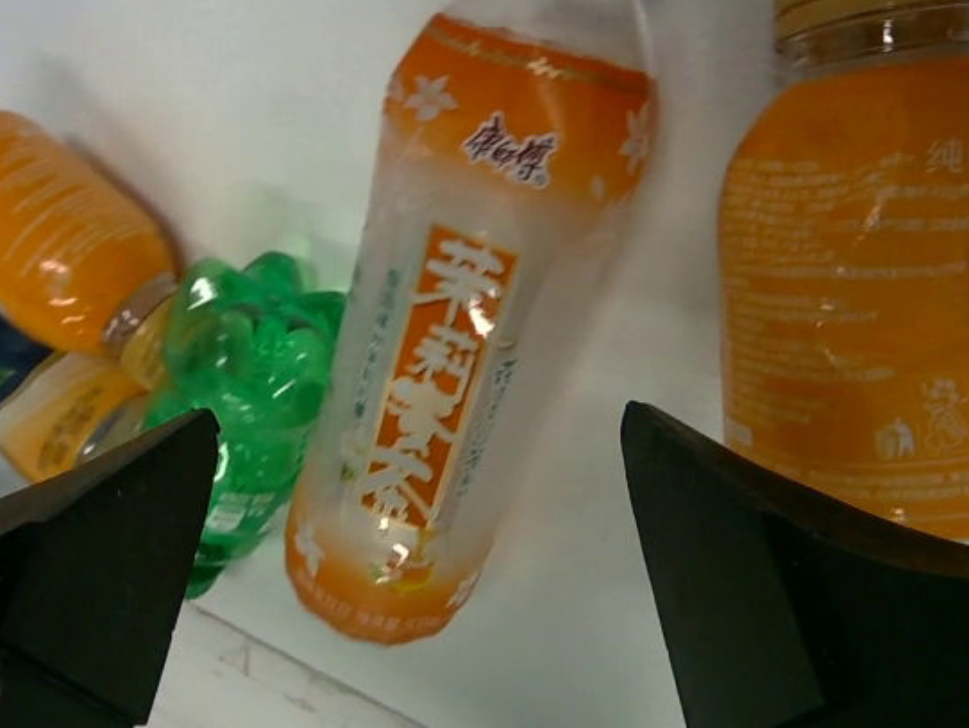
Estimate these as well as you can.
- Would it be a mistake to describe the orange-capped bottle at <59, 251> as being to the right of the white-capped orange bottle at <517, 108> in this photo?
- yes
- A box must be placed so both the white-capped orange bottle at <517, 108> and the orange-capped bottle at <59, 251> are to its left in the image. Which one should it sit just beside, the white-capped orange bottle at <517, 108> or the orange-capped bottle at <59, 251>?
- the white-capped orange bottle
